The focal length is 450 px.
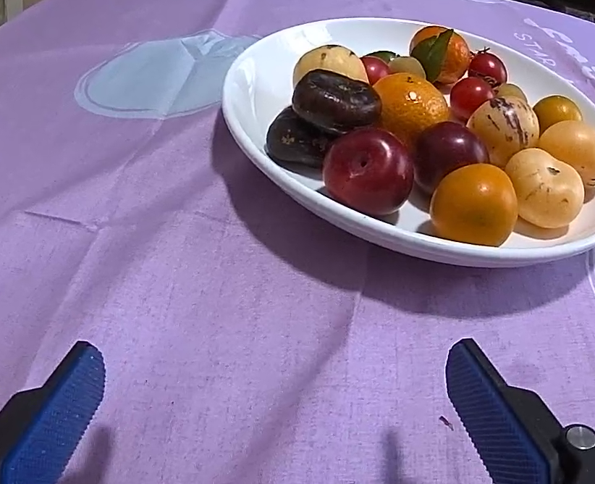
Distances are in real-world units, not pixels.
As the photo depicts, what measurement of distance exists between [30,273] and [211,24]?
32.8cm

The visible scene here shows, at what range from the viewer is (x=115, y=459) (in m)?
0.135

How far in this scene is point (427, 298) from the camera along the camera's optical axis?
0.620ft

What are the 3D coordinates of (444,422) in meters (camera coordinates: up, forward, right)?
(-0.067, 0.150, 0.055)

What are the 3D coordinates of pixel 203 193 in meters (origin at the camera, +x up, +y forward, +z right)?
(0.025, 0.230, -0.050)

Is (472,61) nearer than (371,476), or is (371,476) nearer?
(371,476)

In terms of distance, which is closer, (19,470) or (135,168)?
(19,470)

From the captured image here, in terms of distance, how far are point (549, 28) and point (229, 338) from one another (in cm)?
59.9

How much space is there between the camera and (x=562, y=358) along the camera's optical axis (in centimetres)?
16.8

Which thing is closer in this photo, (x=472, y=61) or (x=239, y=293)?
(x=239, y=293)

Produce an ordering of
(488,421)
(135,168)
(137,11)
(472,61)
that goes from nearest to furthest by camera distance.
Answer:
1. (488,421)
2. (135,168)
3. (472,61)
4. (137,11)

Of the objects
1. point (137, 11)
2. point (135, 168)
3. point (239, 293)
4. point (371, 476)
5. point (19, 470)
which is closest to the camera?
point (19, 470)

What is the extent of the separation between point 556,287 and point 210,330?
0.165m

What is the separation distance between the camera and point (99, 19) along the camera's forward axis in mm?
440

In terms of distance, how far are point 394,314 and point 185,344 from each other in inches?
3.41

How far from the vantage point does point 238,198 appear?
0.750ft

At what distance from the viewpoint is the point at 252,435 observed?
0.479 feet

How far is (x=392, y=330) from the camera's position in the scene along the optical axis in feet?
0.583

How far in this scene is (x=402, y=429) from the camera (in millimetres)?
149

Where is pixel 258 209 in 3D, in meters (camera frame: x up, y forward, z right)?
(0.017, 0.223, -0.019)

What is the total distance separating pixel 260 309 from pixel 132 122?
0.172 m

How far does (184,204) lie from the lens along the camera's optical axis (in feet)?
0.732

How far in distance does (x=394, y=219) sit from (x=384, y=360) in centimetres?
7.2
